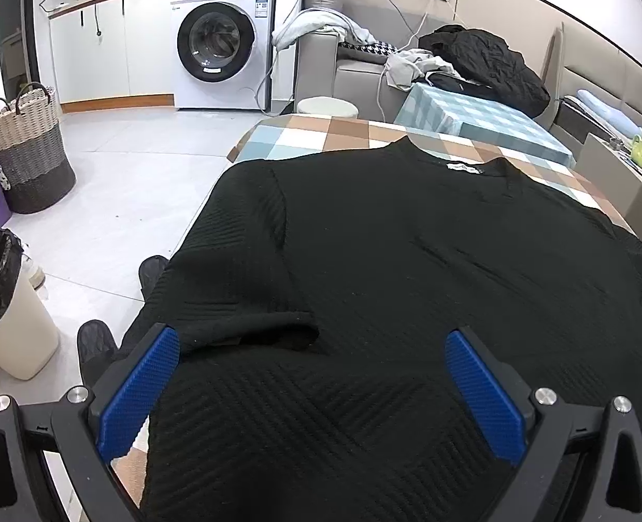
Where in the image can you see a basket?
[29,153]

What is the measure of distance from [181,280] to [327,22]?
5.283ft

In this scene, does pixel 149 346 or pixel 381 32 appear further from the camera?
pixel 381 32

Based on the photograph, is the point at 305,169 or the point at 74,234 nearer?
the point at 305,169

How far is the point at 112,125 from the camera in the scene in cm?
161.0

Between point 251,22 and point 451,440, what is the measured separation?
1.887 meters

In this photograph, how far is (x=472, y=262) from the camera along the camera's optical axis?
0.266m

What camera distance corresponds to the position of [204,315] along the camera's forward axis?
0.647 ft

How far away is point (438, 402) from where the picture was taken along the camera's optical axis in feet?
0.565

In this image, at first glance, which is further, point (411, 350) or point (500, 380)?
point (411, 350)

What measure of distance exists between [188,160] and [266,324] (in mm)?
1391

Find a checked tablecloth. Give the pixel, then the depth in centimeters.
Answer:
(320, 131), 48.8 centimeters

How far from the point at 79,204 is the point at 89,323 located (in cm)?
67.8

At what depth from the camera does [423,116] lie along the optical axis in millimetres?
1204

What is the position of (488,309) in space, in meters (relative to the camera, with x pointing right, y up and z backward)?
(0.132, -0.040, -0.228)

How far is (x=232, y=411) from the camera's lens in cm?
15.3

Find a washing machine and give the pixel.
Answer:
[220, 43]

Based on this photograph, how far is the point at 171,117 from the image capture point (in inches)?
66.67

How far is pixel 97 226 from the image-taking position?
0.975 meters

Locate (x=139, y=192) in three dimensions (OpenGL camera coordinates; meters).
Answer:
(-0.746, 0.270, -1.141)
